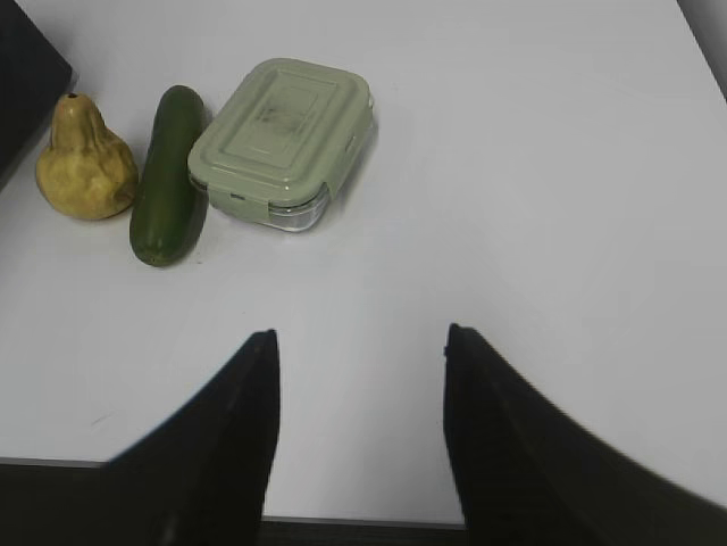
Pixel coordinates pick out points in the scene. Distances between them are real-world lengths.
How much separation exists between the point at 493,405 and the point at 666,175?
42.5 centimetres

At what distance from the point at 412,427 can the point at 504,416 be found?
26.3 cm

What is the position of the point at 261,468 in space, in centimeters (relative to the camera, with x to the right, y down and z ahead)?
(-1.9, 4.0, 10.3)

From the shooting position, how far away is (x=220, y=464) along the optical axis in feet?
0.247

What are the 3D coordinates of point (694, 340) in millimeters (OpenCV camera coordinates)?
(212, 57, 363)

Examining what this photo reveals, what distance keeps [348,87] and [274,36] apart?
175 mm

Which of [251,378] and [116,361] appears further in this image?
[116,361]

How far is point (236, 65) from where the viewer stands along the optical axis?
0.528m

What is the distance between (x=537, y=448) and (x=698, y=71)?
555 millimetres

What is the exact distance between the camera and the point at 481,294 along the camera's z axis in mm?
385

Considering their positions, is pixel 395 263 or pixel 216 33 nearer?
pixel 395 263

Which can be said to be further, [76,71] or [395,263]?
[76,71]

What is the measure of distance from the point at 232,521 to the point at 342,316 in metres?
0.295

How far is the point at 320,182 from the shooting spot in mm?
374

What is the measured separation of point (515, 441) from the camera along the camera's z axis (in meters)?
0.077

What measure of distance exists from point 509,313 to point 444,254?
63 millimetres

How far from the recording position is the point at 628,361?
0.356m

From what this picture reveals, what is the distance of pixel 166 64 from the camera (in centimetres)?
53.0

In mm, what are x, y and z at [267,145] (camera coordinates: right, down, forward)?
(-69, -75, 390)

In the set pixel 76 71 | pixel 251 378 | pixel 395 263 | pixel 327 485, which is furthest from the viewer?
pixel 76 71

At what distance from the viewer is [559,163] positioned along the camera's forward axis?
45.2cm

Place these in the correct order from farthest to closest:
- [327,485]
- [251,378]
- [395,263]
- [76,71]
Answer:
[76,71] → [395,263] → [327,485] → [251,378]

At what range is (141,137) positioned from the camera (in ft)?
1.561
